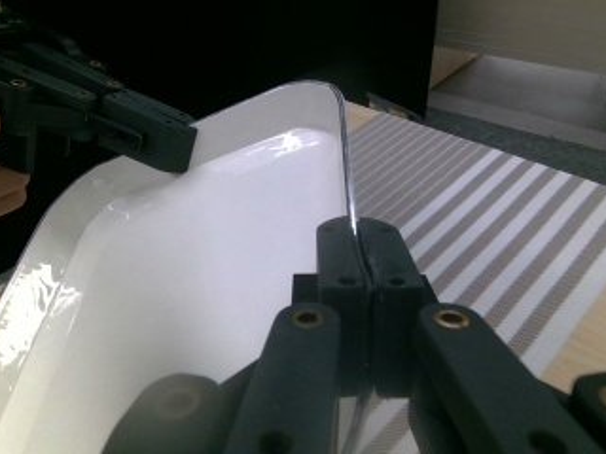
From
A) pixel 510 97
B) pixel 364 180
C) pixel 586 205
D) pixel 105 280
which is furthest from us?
pixel 510 97

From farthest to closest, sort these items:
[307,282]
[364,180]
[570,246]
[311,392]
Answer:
[364,180]
[570,246]
[307,282]
[311,392]

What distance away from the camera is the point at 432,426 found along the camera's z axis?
0.216 feet

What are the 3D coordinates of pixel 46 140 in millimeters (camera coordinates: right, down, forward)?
(-119, -40, 193)

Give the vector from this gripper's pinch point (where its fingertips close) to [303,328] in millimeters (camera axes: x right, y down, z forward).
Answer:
(-13, 10, -44)

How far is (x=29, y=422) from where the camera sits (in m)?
0.171

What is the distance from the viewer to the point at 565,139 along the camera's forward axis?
55.34 inches

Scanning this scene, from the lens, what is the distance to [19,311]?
19.6 cm

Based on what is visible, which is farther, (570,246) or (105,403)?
(570,246)

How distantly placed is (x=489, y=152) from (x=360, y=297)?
0.395 meters

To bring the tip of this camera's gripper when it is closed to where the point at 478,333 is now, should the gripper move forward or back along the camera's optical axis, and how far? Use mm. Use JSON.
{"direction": "back", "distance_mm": 47}

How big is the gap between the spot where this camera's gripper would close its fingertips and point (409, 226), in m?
0.263

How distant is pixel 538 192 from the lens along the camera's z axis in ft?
1.186

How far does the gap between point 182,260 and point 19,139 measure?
8.5 cm

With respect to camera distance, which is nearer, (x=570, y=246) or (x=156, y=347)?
(x=156, y=347)

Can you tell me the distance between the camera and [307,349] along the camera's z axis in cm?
6.3

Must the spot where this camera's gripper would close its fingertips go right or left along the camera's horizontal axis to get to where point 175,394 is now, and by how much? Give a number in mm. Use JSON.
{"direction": "left", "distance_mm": 30}

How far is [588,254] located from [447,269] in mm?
105

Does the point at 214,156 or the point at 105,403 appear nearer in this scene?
the point at 105,403

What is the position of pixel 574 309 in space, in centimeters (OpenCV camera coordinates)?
(18.7, 5.7, 27.5)

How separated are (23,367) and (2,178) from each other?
9.3 cm

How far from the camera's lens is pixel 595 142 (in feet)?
4.460

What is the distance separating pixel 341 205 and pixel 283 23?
900 mm

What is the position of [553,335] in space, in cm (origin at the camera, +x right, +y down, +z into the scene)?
(16.5, 7.2, 26.4)

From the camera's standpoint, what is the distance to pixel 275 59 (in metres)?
0.969

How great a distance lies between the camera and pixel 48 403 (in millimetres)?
174

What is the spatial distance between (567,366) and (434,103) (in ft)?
5.443
